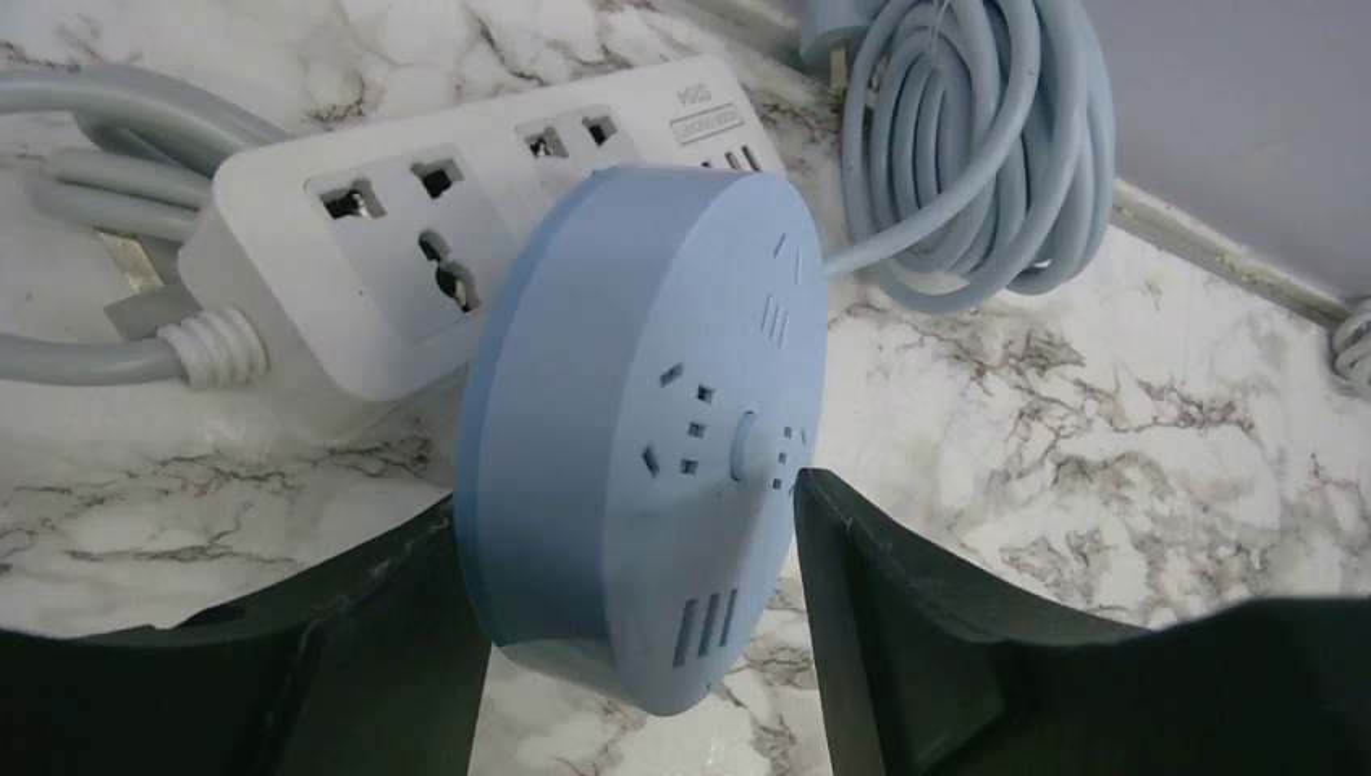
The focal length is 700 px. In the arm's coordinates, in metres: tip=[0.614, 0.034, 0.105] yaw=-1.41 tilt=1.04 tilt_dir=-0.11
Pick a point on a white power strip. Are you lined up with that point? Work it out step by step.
White power strip: at (369, 222)
Where the gripper would land if it went straight down: (658, 484)
Error right in the picture ≈ -0.058 m
Error up in the picture ≈ 0.047 m
Picture right, in the arm's axes = (cos(yaw), sin(yaw)) = (cos(-1.41), sin(-1.41)) = (0.160, -0.987)
Picture up, in the arm's axes = (-sin(yaw), cos(yaw)) = (0.987, 0.160)
Move = error right × picture right + error up × picture up = -0.058 × (0.160, -0.987) + 0.047 × (0.987, 0.160) = (0.037, 0.065) m
Target = tip + move = (0.614, 0.034) + (0.037, 0.065) = (0.651, 0.099) m
Distance to move = √(0.037² + 0.065²) = 0.075 m
Lined up (within 0.02 m)? 0.075 ≥ 0.02, so no
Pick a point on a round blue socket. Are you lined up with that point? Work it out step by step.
Round blue socket: at (644, 383)
Where the gripper would land if it went straight down: (658, 484)
Error right in the picture ≈ -0.022 m
Error up in the picture ≈ 0.014 m
Picture right, in the arm's axes = (cos(yaw), sin(yaw)) = (cos(-1.41), sin(-1.41)) = (0.160, -0.987)
Picture up, in the arm's axes = (-sin(yaw), cos(yaw)) = (0.987, 0.160)
Move = error right × picture right + error up × picture up = -0.022 × (0.160, -0.987) + 0.014 × (0.987, 0.160) = (0.010, 0.024) m
Target = tip + move = (0.614, 0.034) + (0.010, 0.024) = (0.624, 0.058) m
Distance to move = √(0.010² + 0.024²) = 0.026 m
Lined up (within 0.02 m)? 0.026 ≥ 0.02, so no
